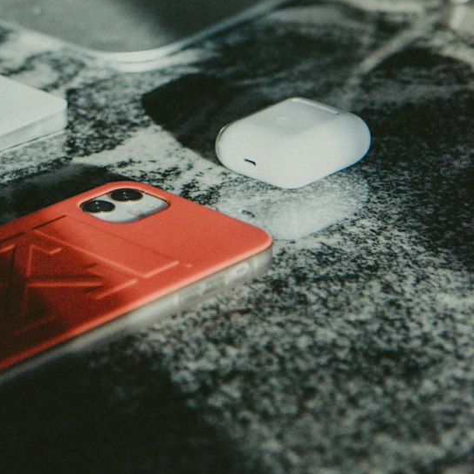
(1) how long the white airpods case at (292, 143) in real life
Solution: 2.2 inches
